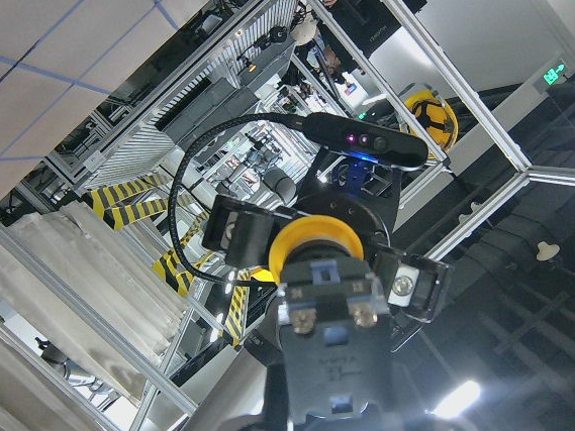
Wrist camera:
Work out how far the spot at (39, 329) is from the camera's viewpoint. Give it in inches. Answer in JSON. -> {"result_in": 85.0}
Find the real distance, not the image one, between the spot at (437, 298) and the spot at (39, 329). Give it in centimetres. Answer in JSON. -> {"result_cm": 233.2}
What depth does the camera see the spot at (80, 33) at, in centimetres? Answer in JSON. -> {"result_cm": 84.7}
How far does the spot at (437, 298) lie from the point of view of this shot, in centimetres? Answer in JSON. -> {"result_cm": 22.1}
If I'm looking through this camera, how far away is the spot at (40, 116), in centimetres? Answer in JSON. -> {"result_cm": 101.7}
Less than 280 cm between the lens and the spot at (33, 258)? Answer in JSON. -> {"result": true}
